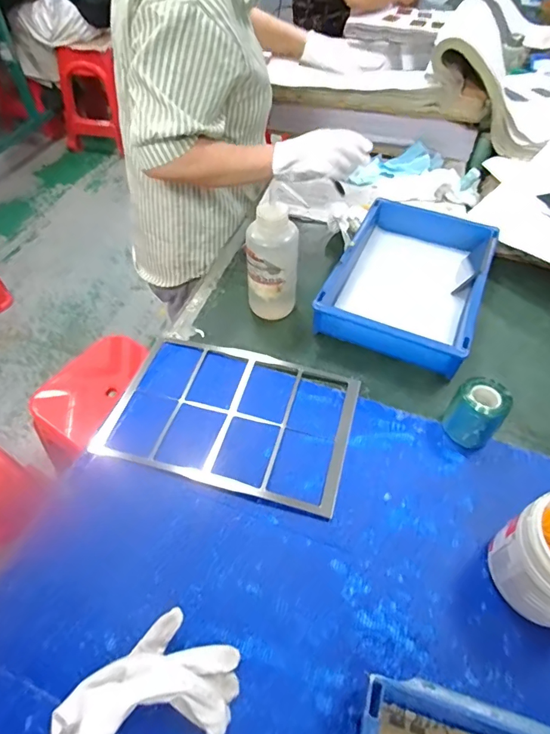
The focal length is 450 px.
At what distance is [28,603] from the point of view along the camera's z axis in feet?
1.44

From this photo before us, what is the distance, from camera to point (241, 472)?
521mm

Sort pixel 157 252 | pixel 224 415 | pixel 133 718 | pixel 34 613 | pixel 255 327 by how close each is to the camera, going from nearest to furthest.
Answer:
pixel 133 718 < pixel 34 613 < pixel 224 415 < pixel 255 327 < pixel 157 252

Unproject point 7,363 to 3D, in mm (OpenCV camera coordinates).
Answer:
(-965, -14, 1625)

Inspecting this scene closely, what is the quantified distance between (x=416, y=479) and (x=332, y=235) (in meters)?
0.48

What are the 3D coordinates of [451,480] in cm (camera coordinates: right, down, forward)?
(20.5, 13.1, 52.2)

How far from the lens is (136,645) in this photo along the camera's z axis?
1.339 ft

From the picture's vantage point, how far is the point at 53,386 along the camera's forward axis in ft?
3.23

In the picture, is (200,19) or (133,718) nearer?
(133,718)

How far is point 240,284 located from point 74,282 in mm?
1454

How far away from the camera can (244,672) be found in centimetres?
40.4

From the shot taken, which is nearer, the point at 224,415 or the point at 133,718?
the point at 133,718

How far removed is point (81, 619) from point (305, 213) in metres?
0.73

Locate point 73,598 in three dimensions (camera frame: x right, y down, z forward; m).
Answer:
(-0.197, 0.227, 0.441)

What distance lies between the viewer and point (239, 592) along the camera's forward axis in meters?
0.45

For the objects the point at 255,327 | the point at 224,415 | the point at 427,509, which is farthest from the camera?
the point at 255,327

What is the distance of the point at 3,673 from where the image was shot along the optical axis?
398mm

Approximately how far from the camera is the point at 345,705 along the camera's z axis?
1.286ft

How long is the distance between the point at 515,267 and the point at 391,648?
62.0cm

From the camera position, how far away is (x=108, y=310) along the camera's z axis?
1.83 metres

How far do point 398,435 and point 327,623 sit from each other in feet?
0.75

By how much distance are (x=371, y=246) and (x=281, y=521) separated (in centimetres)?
50.3

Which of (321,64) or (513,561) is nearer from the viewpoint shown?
(513,561)
